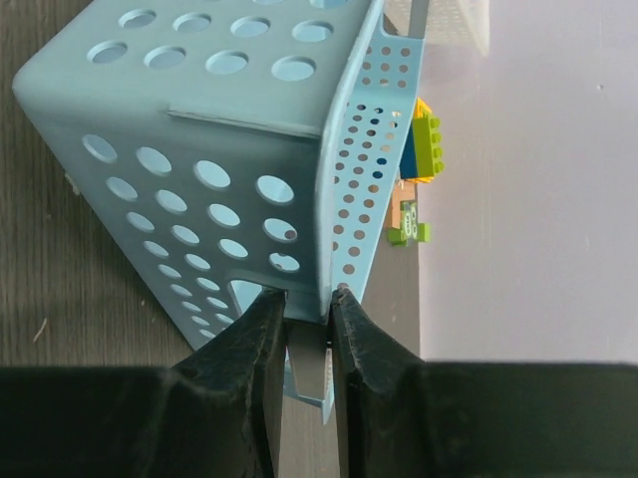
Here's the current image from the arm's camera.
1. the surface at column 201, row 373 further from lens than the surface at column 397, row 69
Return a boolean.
False
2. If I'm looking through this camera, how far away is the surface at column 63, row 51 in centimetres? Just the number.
10.0
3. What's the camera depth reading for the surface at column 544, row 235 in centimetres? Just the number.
57.0
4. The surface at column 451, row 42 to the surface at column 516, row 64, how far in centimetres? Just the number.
13.2
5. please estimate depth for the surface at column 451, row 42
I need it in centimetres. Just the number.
51.5
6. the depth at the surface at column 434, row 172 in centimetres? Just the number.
46.5
